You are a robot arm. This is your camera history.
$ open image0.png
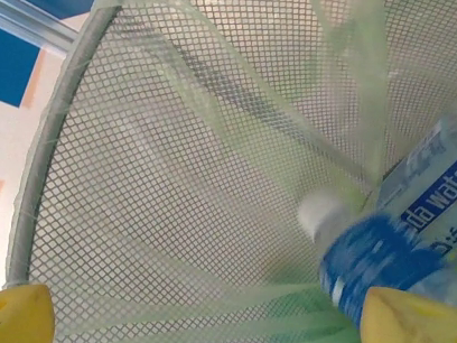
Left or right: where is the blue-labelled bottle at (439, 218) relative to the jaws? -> right
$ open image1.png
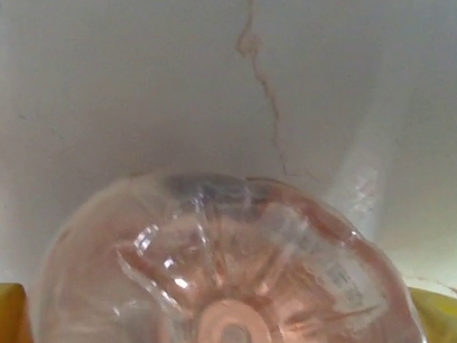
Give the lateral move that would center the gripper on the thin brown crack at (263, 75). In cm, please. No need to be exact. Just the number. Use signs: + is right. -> 1
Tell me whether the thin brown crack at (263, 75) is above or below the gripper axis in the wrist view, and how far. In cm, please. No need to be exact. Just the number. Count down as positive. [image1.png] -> -5
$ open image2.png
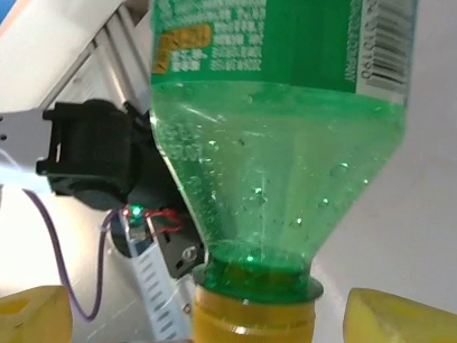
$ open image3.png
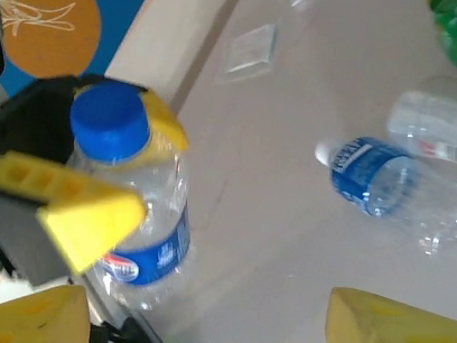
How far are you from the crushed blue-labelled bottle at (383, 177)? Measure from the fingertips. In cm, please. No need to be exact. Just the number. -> 31
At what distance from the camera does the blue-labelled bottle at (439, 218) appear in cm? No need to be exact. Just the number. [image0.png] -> 27
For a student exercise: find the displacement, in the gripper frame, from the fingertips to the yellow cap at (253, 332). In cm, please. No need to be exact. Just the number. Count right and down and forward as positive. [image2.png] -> (1, 0, 0)
